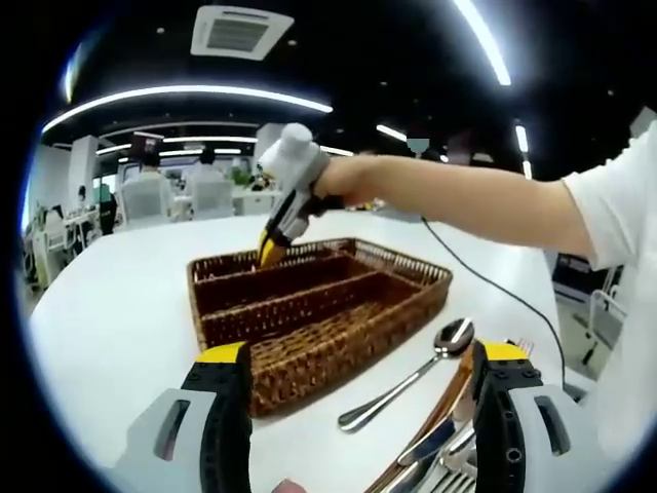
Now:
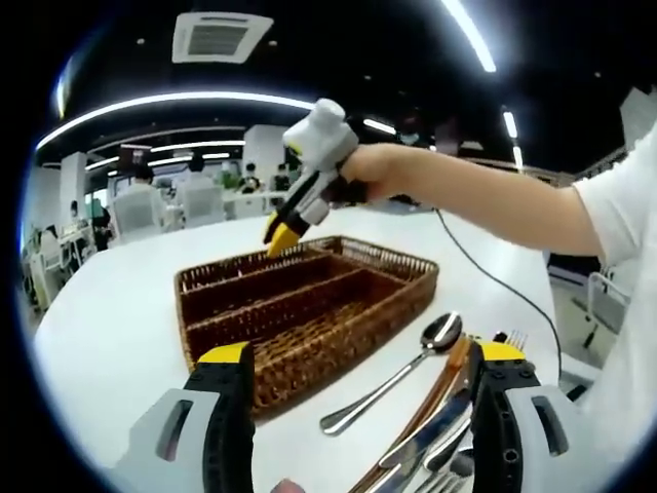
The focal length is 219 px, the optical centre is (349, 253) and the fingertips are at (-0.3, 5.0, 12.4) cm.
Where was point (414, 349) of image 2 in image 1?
[428, 352]
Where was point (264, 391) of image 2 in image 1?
[283, 387]
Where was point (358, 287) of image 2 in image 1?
[375, 288]
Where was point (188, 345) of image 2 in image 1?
[203, 335]
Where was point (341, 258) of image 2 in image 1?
[356, 259]
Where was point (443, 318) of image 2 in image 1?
[457, 323]
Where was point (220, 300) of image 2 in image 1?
[234, 293]
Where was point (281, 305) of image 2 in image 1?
[301, 302]
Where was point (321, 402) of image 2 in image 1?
[340, 398]
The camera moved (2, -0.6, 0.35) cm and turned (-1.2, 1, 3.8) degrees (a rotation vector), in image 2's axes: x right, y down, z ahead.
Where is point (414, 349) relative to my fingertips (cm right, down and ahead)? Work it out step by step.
In image 1: (428, 352)
Lens distortion: too large to triangulate
Depth by eye ≈ 21.6 cm
Right of the camera ≈ 7.0 cm
Down from the camera ≈ 10.6 cm
Offset = (right, down, depth) - fingertips = (7.0, 10.6, 21.6) - (-0.3, 5.0, 12.4) = (7.3, 5.6, 9.2) cm
If I closed now, would that point be between the fingertips? no
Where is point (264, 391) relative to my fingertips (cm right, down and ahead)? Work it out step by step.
In image 1: (283, 387)
Lens distortion: too large to triangulate
Depth by eye ≈ 13.0 cm
Right of the camera ≈ -6.4 cm
Down from the camera ≈ 10.3 cm
Offset = (right, down, depth) - fingertips = (-6.4, 10.3, 13.0) - (-0.3, 5.0, 12.4) = (-6.1, 5.3, 0.6) cm
If I closed now, would that point be between the fingertips? no
